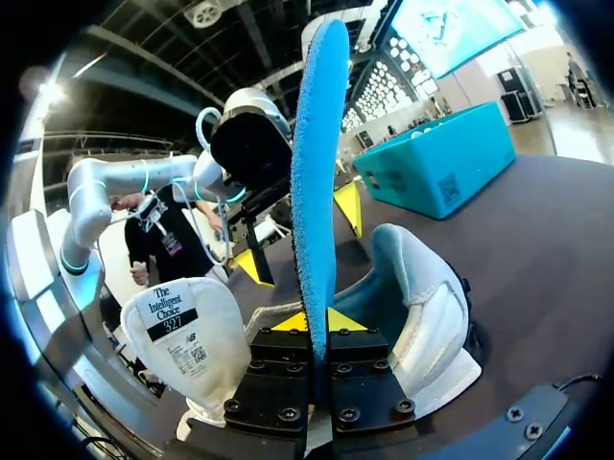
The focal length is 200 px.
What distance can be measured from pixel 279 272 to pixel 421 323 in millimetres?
475

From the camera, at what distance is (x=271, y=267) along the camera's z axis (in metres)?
0.591

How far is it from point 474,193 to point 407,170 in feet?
0.453

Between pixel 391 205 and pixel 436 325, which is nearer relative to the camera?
pixel 436 325

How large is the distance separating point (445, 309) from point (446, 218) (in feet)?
0.872

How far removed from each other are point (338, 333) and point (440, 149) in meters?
0.310

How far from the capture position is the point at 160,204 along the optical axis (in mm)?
900

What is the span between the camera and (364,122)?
634.4 centimetres

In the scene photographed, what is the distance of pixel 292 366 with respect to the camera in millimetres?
64

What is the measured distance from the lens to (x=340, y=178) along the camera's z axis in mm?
161

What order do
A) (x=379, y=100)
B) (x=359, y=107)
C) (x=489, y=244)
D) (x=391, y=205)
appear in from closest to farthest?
(x=489, y=244)
(x=391, y=205)
(x=379, y=100)
(x=359, y=107)

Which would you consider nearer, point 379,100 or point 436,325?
point 436,325

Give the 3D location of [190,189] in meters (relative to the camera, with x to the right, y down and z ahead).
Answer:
(-0.431, -0.155, 0.559)

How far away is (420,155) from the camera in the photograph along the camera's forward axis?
259 mm

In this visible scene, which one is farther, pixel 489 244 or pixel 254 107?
pixel 489 244

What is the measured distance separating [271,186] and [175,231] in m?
1.114

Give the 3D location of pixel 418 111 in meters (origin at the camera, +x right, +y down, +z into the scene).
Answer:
(3.271, -4.135, 5.216)

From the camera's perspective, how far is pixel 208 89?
13.203 feet

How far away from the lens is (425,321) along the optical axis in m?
0.073

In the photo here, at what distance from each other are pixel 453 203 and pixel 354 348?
31.6 cm

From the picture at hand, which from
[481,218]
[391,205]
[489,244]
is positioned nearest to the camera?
[489,244]

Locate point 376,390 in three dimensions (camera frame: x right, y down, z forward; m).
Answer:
(0.019, 0.052, 0.051)

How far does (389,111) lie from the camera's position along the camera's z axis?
5862mm
